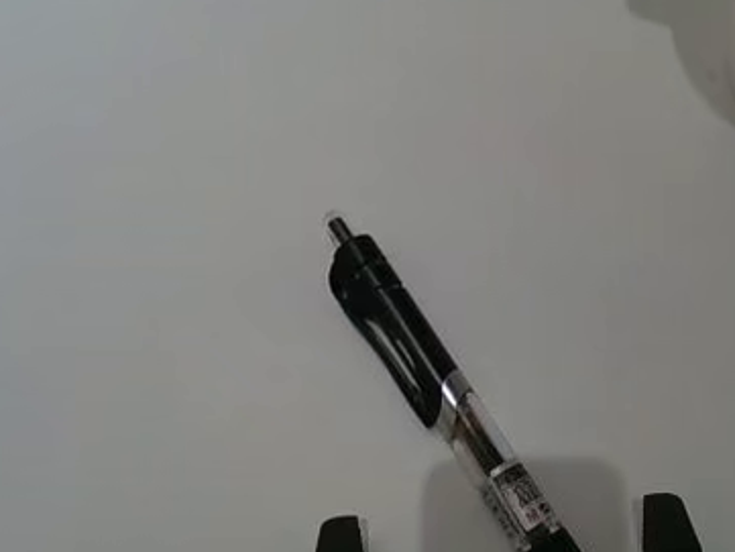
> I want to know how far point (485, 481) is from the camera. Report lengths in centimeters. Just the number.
18.0
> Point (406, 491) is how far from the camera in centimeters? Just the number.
18.7
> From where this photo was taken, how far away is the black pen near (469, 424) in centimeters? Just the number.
18.4
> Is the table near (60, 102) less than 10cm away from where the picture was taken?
No.
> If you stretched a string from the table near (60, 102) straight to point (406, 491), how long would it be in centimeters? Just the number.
14.4
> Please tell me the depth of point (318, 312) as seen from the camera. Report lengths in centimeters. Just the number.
20.2
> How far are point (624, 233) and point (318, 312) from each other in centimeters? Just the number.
8.0
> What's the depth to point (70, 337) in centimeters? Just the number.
20.7
